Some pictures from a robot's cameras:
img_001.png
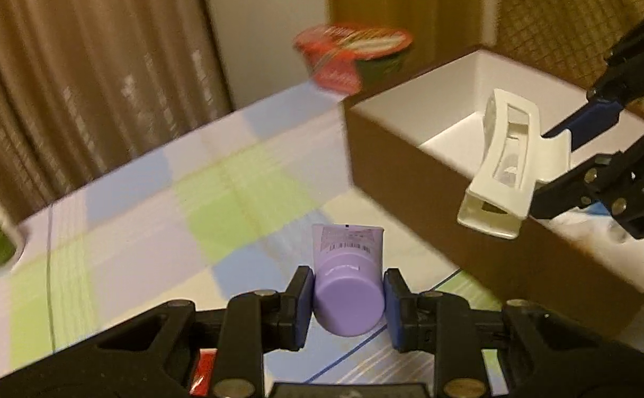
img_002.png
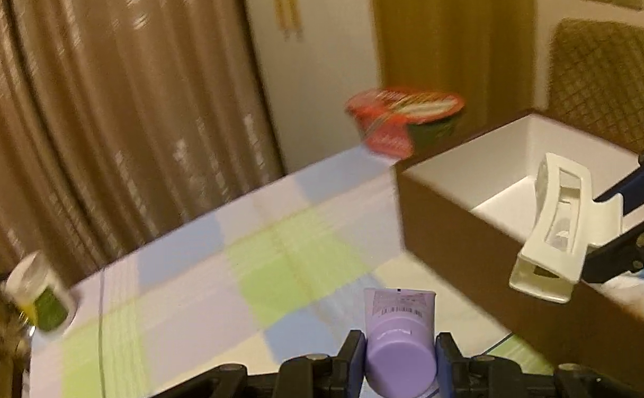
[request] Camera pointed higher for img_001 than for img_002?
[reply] no
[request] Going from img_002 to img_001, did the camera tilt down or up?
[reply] down
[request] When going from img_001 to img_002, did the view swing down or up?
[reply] up
